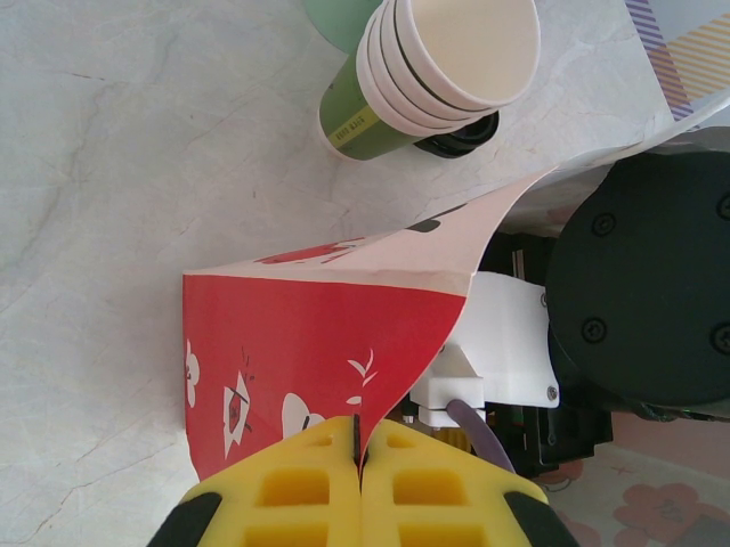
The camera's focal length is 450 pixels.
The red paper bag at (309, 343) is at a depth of 117 mm.
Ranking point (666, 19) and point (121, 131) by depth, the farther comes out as point (666, 19).
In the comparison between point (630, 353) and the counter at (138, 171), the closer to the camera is point (630, 353).
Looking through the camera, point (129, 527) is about 282 mm away.
